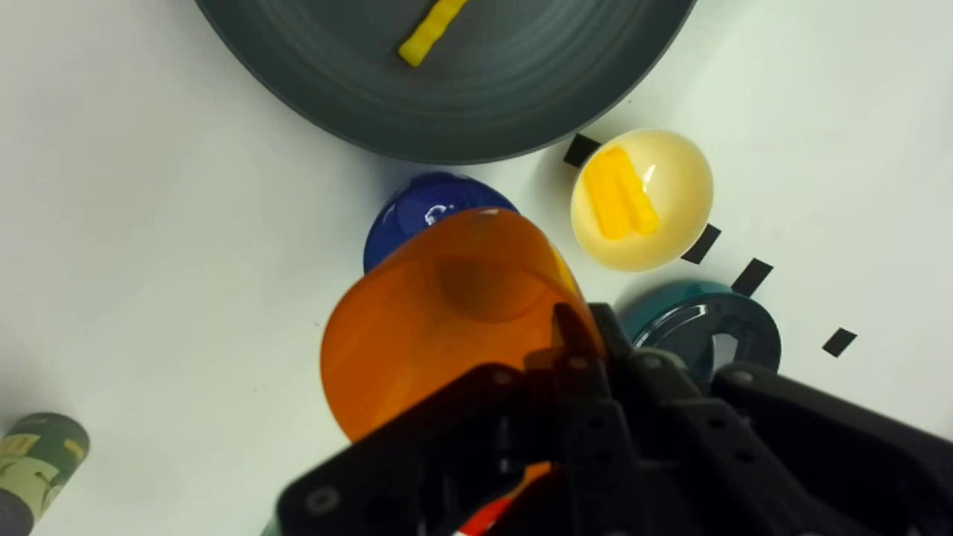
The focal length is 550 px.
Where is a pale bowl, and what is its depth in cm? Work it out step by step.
Location: (681, 189)
Edges: (642, 129), (642, 271)
Apparent size = 271 - 129 = 142 px
Real size ≈ 8.2 cm
Distance = focal length · real size / apparent size = 550 · 8.2 / 142 = 31.8 cm
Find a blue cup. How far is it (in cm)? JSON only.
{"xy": [418, 211], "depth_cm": 24.0}
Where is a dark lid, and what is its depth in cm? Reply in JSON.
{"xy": [688, 327], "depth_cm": 34.8}
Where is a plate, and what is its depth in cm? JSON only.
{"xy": [461, 123], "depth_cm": 28.9}
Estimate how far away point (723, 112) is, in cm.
32.9
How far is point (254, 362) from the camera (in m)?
0.338
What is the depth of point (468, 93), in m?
0.290
